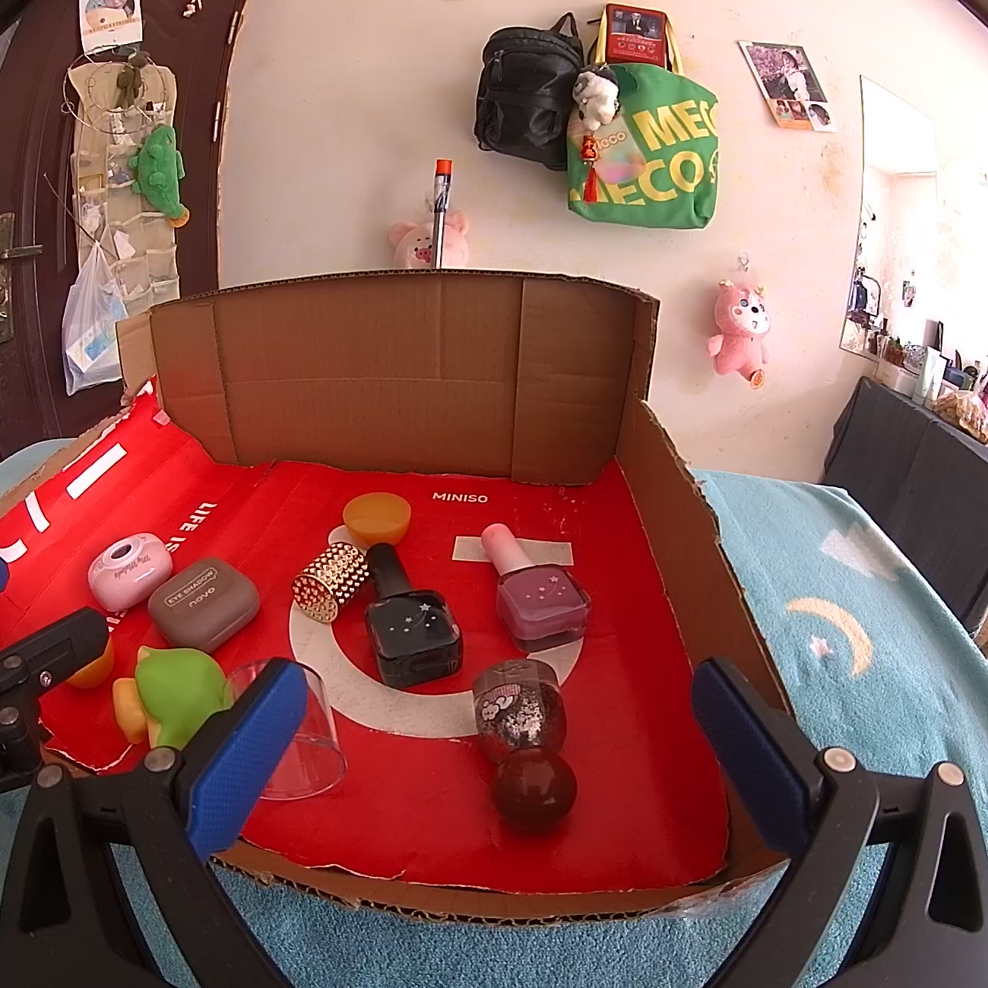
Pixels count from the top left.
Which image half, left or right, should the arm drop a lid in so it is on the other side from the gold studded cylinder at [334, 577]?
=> right
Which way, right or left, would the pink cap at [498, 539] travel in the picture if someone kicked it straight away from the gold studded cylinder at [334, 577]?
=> right
